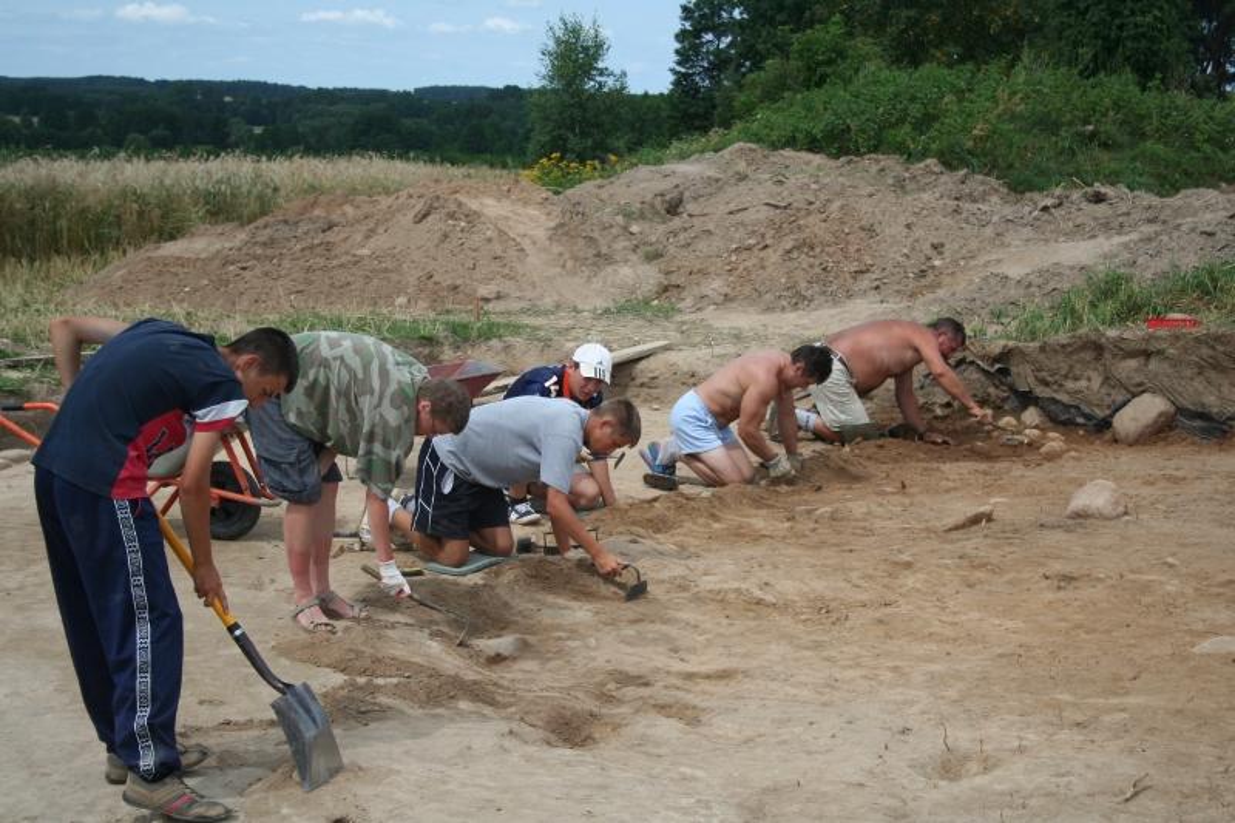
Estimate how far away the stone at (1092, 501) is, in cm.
820.3
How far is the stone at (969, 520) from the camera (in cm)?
815.6
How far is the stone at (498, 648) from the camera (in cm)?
616.0
